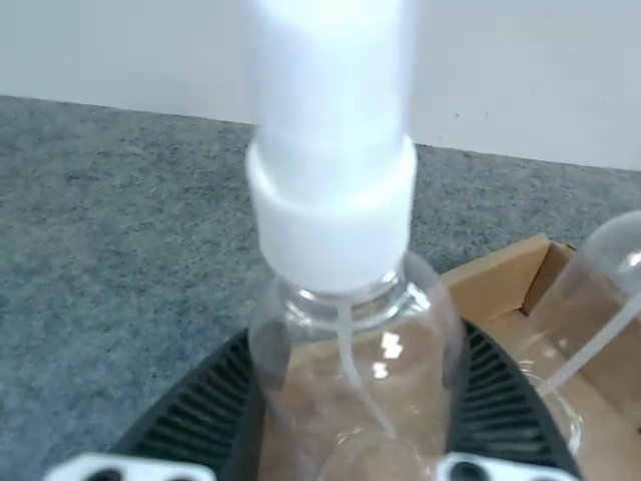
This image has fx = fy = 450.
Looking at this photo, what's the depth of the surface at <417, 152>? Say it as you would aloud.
Two hundred seventy-four millimetres.

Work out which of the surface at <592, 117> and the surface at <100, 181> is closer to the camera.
The surface at <100, 181>.

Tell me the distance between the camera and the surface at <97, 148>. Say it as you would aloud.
Two hundred forty-four millimetres.

